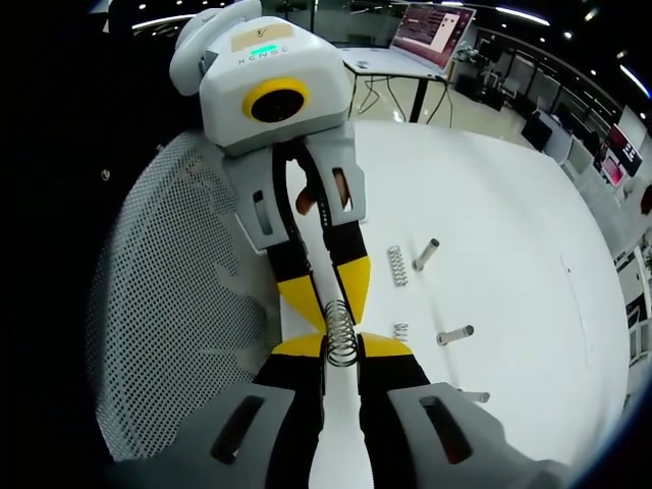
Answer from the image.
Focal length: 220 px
- How far away from the viewer does the spot at <167, 151> sit (millimetres)? Digits only.
= 145
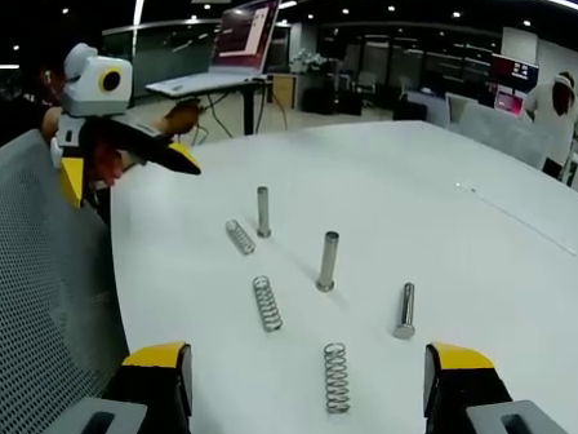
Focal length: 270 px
- How far away from the viewer does the spot at <102, 275> sit (millimetres)? Digits only.
= 256
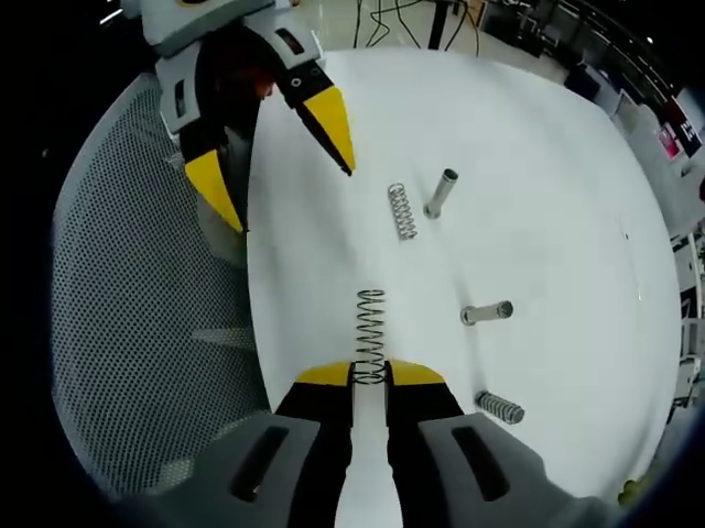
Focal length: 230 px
- How far away from the viewer does the spot at <399, 106> sit (millimetres)? Digits only.
= 264
